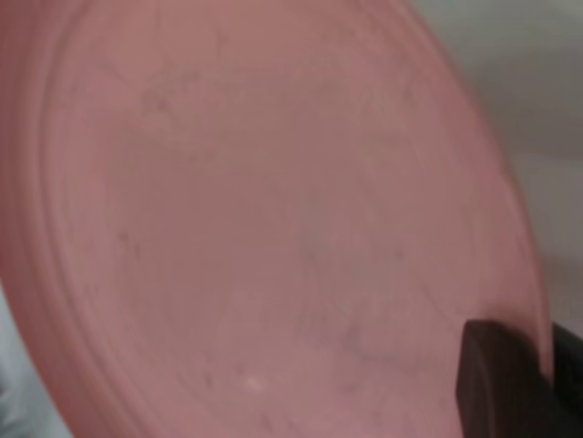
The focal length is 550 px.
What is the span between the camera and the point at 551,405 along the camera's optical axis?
91mm

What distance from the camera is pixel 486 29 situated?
0.160m

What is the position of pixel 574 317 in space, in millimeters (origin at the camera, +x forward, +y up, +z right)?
(142, -24, 73)

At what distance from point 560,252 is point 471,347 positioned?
0.163ft

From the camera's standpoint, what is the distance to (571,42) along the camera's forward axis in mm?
143

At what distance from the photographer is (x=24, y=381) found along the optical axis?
561mm

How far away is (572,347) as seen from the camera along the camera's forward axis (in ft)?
0.366

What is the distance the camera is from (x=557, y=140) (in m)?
0.144

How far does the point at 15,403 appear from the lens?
0.581 m

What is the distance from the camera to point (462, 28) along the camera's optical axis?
166 mm

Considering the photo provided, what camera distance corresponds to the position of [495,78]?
0.158m

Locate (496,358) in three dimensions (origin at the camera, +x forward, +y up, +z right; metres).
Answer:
(0.105, -0.025, 0.039)

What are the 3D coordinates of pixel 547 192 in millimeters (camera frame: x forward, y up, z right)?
(146, 8, 68)

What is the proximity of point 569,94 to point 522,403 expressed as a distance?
0.087 m

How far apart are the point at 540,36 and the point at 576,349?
84 millimetres
